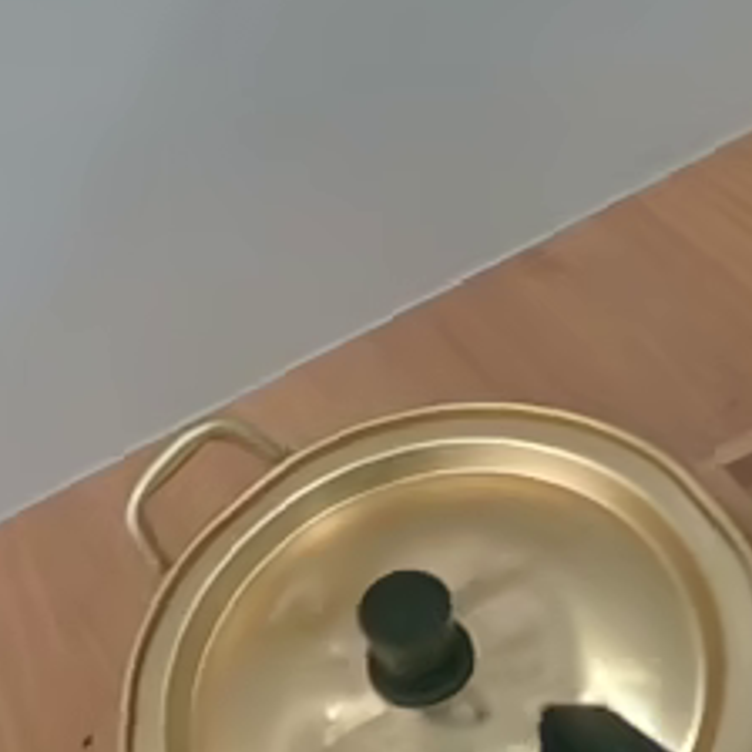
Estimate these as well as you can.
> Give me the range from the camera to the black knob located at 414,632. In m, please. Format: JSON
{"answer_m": 0.308}
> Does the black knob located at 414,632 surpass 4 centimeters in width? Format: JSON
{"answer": false}
